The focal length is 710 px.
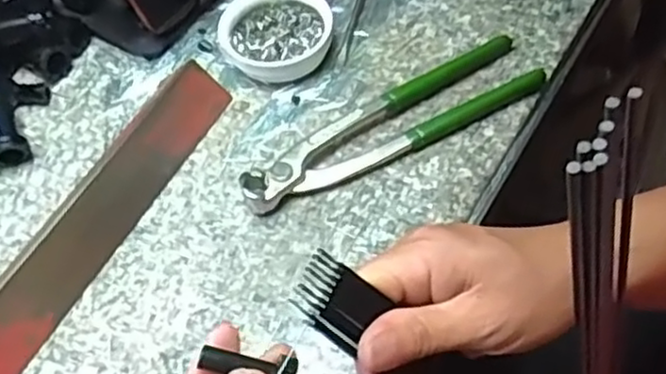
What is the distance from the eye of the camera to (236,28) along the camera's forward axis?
19.34 inches

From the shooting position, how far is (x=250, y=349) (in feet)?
1.22

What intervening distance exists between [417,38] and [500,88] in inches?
3.08

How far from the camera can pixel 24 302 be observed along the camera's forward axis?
1.265 feet

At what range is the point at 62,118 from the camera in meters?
0.48

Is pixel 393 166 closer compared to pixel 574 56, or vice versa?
pixel 393 166

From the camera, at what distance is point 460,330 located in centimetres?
29.6

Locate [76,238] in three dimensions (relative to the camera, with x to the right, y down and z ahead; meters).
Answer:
(-0.144, 0.030, 0.407)

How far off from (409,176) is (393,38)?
0.12m

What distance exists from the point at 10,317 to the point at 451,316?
0.24m

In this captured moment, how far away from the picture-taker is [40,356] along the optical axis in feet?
1.26

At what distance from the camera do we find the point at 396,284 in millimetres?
304

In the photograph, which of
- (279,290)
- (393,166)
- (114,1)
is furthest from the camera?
(114,1)

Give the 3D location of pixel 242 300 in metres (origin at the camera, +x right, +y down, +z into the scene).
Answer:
(-0.049, 0.062, 0.390)

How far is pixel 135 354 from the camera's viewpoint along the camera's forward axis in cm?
37.9

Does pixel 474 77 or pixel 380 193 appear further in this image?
pixel 474 77

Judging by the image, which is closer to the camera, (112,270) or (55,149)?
(112,270)

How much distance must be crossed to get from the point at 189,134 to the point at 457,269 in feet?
0.73

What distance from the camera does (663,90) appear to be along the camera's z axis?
0.95 meters

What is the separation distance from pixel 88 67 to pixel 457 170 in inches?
10.57

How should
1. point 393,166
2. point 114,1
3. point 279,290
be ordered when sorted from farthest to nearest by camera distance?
point 114,1
point 393,166
point 279,290

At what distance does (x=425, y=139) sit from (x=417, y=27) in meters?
0.10

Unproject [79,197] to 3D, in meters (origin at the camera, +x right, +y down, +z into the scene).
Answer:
(-0.144, 0.006, 0.412)
